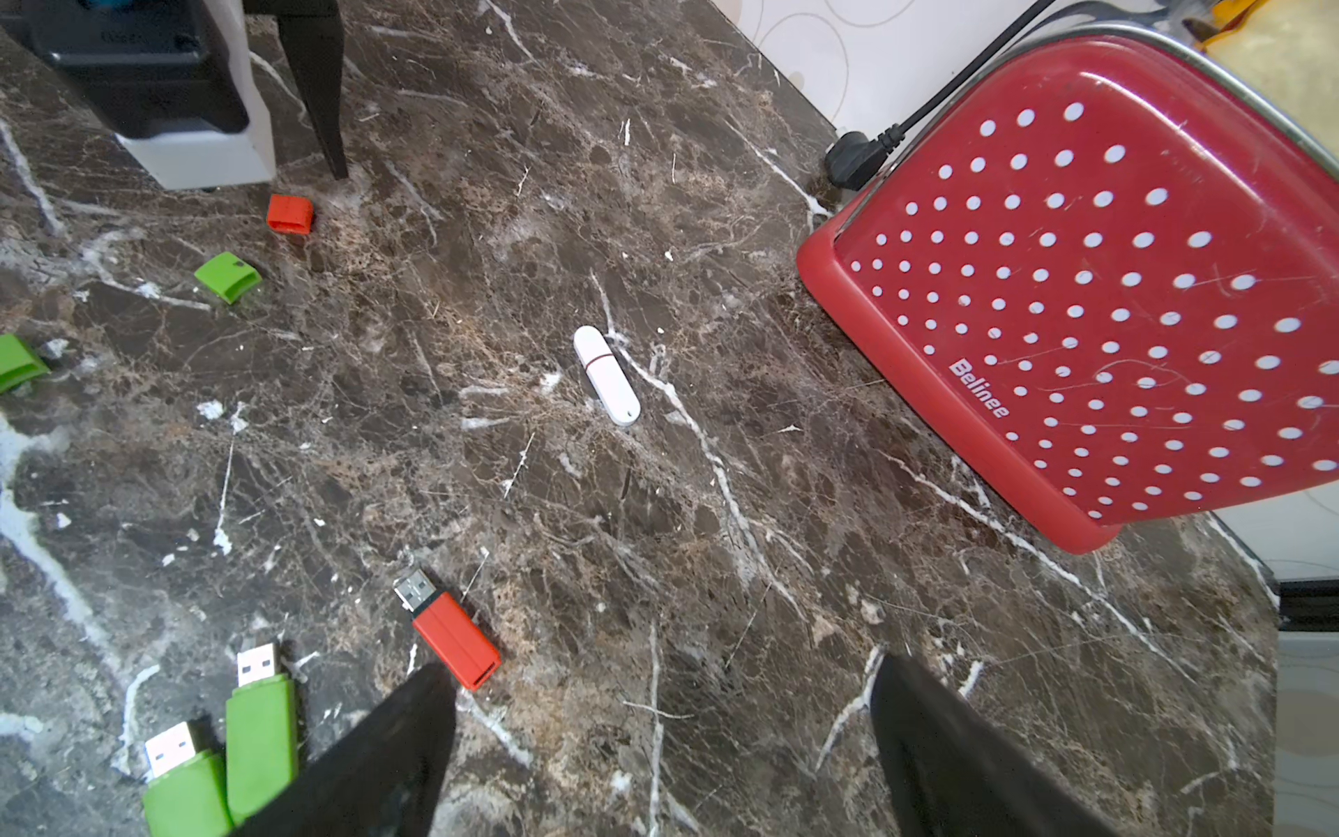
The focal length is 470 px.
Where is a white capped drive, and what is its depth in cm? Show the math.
Pixel: (607, 374)
Edge pixels: (579, 327), (632, 423)
Size in the image = √((632 - 579)² + (423 - 327)²) = 110 px
Physical size ≈ 6.1 cm
Depth = focal length · physical size / size in the image = 470 · 6.1 / 110 = 26.1 cm
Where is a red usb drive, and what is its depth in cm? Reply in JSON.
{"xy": [448, 631], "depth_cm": 20.0}
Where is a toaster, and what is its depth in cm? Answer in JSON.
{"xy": [1087, 291], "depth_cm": 22.8}
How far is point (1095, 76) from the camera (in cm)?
19.4
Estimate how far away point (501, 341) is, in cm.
26.2
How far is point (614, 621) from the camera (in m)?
0.230
